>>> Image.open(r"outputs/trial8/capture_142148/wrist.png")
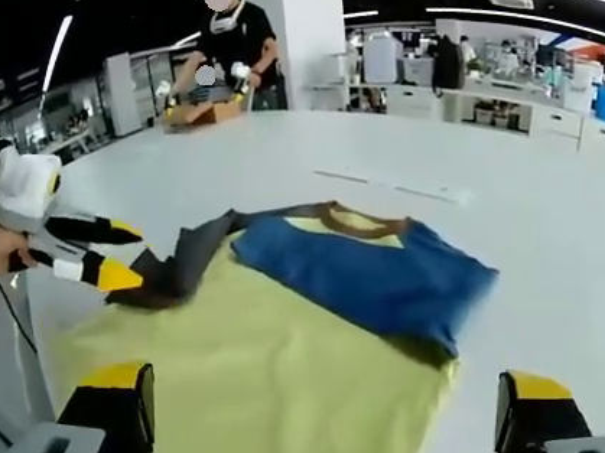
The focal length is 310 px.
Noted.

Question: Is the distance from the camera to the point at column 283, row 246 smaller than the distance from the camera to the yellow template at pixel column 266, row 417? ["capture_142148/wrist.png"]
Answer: no

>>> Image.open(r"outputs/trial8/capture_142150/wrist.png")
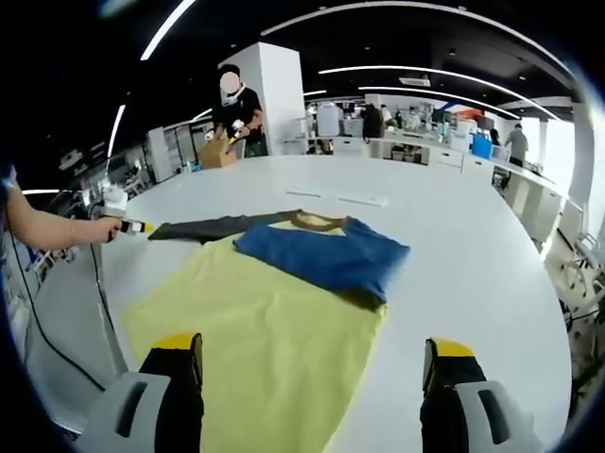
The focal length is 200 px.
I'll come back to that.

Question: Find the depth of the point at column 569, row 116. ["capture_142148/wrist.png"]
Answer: 1.38 m

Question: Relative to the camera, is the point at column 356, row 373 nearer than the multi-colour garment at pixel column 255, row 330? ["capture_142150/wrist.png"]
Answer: yes

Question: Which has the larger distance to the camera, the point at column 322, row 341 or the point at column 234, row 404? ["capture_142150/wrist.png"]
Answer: the point at column 322, row 341

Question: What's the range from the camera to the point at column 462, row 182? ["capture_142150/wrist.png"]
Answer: 0.61 m

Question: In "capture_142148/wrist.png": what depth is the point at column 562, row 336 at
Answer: 0.19 m

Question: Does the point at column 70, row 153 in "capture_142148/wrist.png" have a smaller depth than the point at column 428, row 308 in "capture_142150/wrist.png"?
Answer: no

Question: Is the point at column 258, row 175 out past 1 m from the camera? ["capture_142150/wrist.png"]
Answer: no

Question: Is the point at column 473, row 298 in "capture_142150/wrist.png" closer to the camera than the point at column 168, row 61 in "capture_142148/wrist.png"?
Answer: yes

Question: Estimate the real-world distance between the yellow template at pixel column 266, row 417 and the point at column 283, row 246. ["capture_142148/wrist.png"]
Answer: 0.21 m

